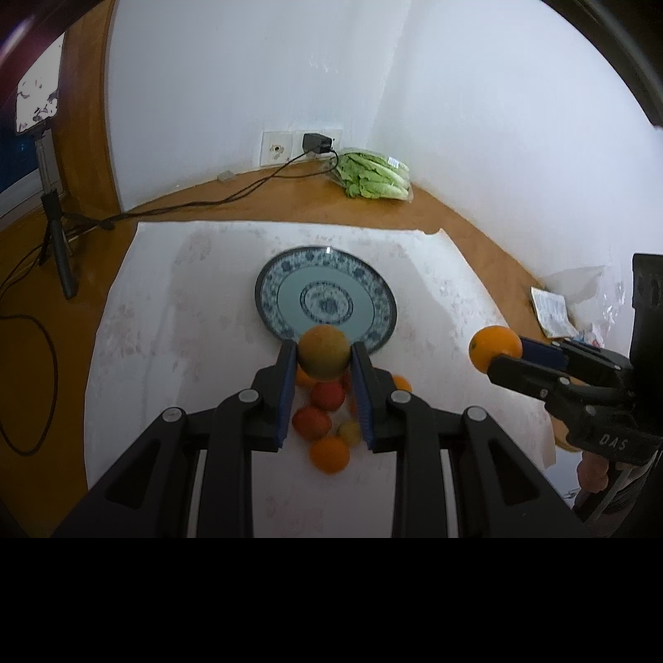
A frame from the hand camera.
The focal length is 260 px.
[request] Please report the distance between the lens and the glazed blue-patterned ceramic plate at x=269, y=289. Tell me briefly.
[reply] Close to 11.8 inches.
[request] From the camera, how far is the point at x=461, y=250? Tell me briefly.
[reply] Depth: 20.0 inches.
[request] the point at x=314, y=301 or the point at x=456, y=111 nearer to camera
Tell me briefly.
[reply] The point at x=314, y=301, I think.
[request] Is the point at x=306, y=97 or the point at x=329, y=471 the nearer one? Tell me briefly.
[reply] The point at x=329, y=471 is nearer.
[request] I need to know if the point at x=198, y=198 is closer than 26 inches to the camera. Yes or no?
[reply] Yes
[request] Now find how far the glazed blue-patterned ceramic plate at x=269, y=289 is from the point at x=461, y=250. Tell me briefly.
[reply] 17.4 inches or so.
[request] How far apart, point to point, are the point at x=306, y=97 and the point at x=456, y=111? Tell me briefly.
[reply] I'd say 16.5 inches.
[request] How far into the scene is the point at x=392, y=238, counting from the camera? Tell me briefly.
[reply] 17.5 inches from the camera.
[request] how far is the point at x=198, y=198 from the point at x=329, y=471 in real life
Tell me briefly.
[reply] Around 18.7 inches, point to point.
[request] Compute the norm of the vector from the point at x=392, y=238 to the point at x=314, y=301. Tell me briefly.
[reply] approx 8.6 inches
